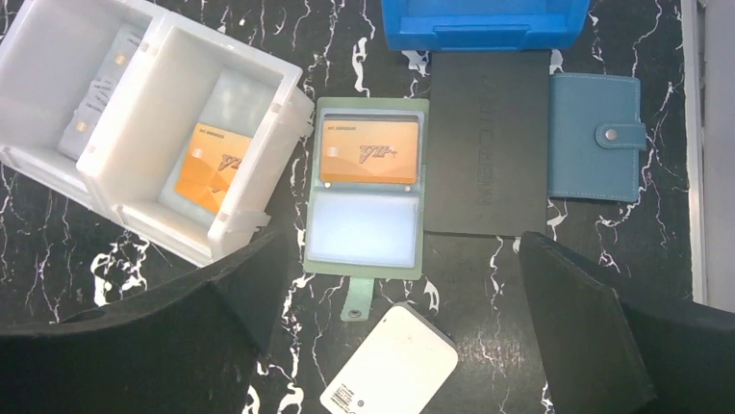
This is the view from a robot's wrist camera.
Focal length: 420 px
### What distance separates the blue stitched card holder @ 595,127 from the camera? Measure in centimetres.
The camera is 34.2 centimetres from the blue stitched card holder @ 595,127.

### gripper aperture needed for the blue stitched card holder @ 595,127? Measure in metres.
Around 0.078 metres across.

